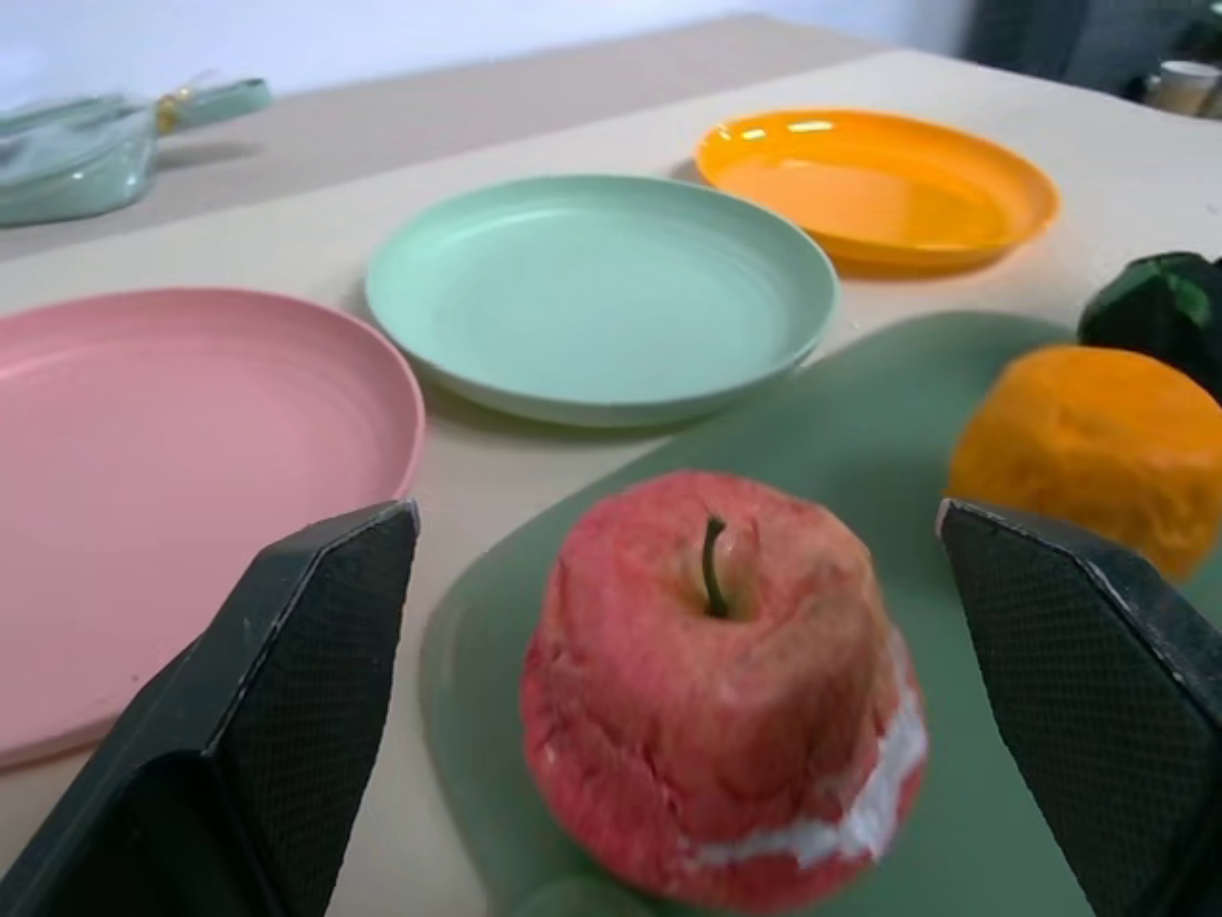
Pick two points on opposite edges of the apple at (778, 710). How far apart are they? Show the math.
True size ≈ 7.1 cm
Endpoints: (530, 636), (926, 754)
Apparent size = √((926 - 530)² + (754 - 636)²) = 413 px
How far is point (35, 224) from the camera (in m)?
0.396
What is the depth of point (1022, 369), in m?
0.198
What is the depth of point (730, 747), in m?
0.111
